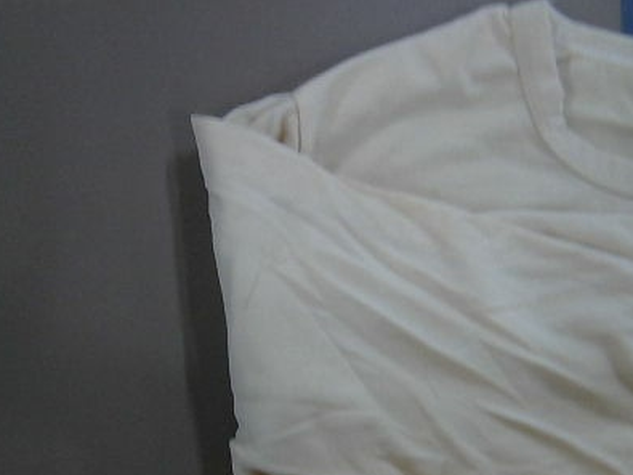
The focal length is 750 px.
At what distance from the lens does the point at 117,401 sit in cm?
30.9

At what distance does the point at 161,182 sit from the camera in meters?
0.338

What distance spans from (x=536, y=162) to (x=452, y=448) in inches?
5.77

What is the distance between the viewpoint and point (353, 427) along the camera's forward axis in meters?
0.282

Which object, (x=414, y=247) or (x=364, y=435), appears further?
(x=414, y=247)

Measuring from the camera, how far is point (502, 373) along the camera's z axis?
0.306 metres

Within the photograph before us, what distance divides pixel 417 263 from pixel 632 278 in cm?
10.4

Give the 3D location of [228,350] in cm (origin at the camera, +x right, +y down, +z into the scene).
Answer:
(-3.8, 4.8, 31.7)

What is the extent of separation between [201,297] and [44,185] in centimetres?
8.5

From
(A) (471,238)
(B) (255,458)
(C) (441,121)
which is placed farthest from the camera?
(C) (441,121)

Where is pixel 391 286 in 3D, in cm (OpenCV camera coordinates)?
(3.1, 2.0, 30.9)

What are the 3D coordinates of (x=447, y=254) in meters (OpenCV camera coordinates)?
(0.057, 0.007, 0.324)

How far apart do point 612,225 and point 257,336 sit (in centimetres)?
17.9

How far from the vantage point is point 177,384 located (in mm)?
315

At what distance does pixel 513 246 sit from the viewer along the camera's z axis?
0.334 metres

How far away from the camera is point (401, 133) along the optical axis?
1.140ft

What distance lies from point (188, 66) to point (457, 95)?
0.419ft

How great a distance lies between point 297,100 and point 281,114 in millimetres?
11

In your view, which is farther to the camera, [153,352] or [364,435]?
[153,352]

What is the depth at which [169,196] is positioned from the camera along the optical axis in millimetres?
337

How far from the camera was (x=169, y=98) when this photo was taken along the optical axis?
0.350 m

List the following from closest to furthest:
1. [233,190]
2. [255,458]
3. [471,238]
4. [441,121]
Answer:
1. [255,458]
2. [233,190]
3. [471,238]
4. [441,121]

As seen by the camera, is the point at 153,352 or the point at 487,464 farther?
the point at 153,352
